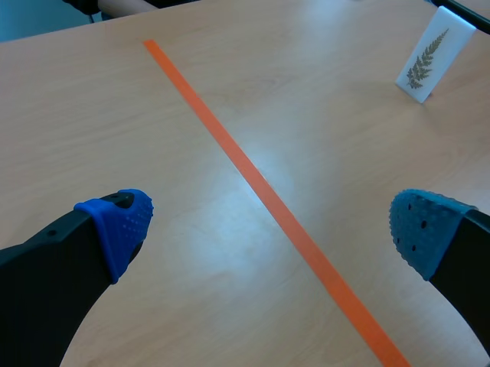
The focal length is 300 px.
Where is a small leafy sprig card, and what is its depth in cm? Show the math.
Position in the image: (448, 32)
Endpoints: (416, 45), (449, 66)
Size in the image = sqrt((449 - 416)^2 + (66 - 45)^2) = 39 px
Physical size: about 5.2 cm
Depth = focal length * physical size / size in the image = 300 * 5.2 / 39 = 40.0 cm
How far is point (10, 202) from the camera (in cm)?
31.0
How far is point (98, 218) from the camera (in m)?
0.09
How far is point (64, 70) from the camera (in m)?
0.43
